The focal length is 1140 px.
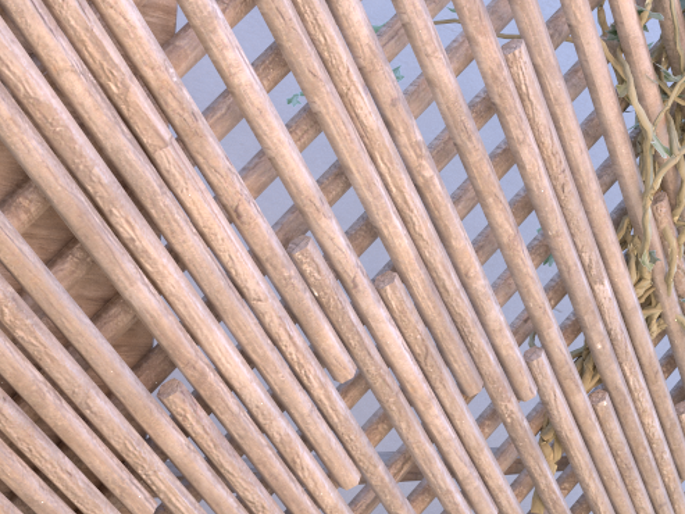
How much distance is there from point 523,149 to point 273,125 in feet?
1.33

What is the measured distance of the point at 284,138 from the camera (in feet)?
4.67

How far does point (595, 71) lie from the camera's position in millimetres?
1720

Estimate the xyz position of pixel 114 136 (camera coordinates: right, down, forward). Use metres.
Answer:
(-0.23, -0.11, 1.30)

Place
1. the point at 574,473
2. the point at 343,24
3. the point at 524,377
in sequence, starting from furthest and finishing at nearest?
the point at 574,473
the point at 524,377
the point at 343,24

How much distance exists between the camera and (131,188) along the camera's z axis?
4.38 feet

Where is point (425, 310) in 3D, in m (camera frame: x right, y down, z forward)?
(0.11, 0.07, 1.60)

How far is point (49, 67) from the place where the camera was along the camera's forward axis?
4.13 feet

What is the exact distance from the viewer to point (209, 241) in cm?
139

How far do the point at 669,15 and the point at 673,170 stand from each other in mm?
209

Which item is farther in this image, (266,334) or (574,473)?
(574,473)

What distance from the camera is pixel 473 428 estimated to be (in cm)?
169

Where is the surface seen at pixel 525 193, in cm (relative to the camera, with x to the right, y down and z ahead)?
(27, -8, 177)

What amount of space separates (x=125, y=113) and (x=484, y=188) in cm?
52

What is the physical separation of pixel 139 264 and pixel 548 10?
2370 mm

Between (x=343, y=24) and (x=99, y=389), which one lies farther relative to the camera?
(x=343, y=24)

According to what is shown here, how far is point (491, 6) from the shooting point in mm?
1681

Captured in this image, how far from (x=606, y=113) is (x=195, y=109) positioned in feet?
2.16

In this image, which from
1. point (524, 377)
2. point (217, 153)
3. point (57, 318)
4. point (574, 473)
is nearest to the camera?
point (57, 318)

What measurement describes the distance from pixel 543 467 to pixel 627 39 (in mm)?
605

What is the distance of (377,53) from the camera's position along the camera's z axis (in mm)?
1483

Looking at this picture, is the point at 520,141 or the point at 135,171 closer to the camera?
the point at 135,171

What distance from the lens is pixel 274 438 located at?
1.48 meters
